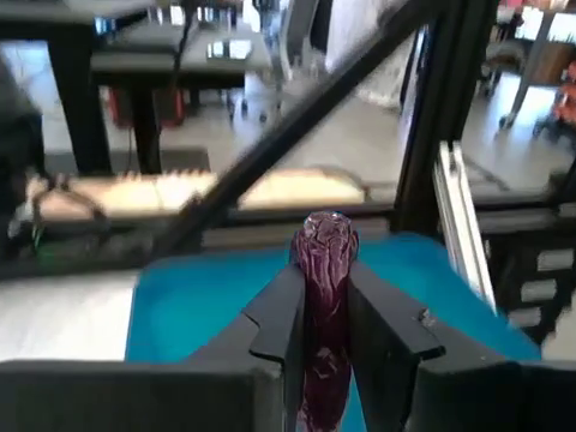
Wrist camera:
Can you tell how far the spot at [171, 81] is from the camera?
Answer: ~0.754 metres
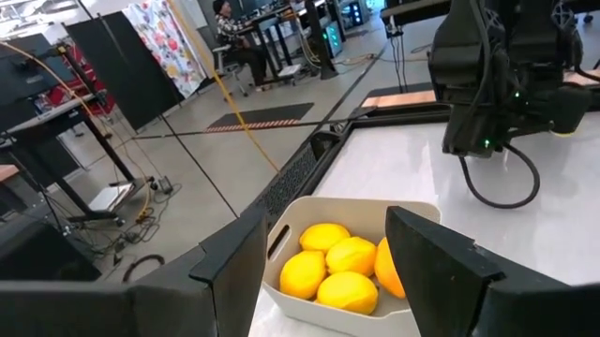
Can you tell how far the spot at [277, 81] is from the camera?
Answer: ~4.550 metres
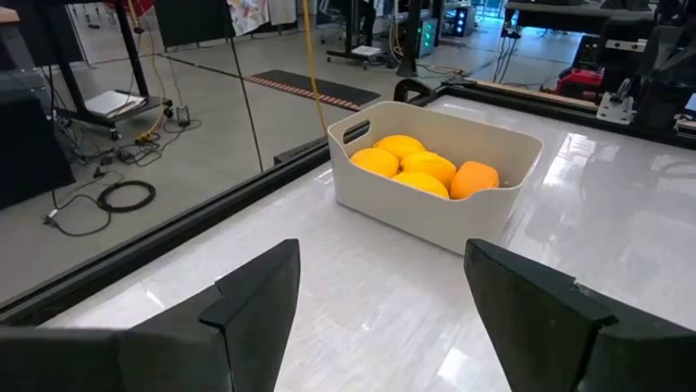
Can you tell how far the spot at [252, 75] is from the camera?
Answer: ~3.895 metres
